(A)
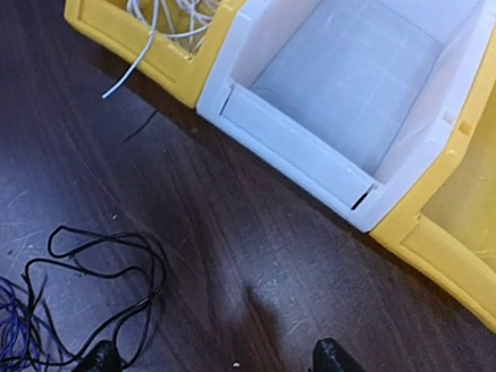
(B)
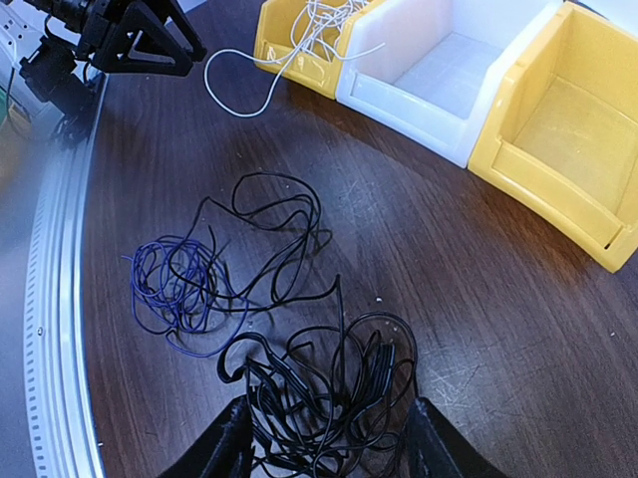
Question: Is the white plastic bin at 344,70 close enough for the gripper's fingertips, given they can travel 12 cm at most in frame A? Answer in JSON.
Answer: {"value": false}

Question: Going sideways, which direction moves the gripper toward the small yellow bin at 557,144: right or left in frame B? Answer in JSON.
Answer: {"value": "right"}

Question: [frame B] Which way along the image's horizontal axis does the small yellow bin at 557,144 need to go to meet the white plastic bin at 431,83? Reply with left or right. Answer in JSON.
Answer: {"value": "left"}

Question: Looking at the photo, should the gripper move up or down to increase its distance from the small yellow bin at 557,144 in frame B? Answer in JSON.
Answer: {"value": "down"}

